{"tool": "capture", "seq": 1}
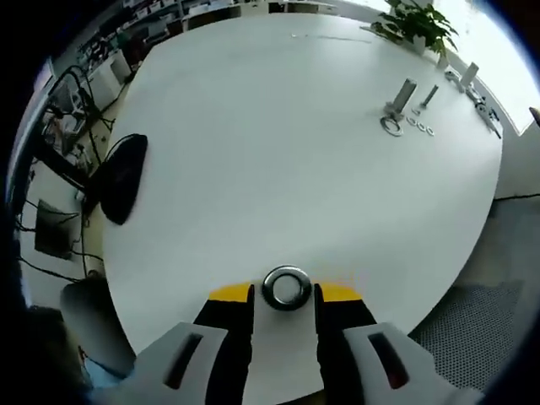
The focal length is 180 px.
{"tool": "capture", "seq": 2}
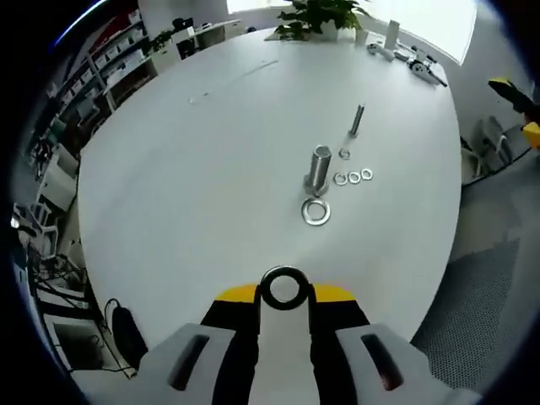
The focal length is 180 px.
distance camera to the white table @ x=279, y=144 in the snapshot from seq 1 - 16.9 centimeters
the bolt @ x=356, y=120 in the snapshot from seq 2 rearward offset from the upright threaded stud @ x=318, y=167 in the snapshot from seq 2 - 5.4 centimeters
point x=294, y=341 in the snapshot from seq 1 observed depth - 11.1 centimeters
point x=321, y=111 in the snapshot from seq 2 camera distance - 28.8 centimeters
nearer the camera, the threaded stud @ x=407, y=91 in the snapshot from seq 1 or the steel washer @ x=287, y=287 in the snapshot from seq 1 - the steel washer
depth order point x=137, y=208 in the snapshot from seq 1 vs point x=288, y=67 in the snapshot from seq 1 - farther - point x=288, y=67 in the snapshot from seq 1
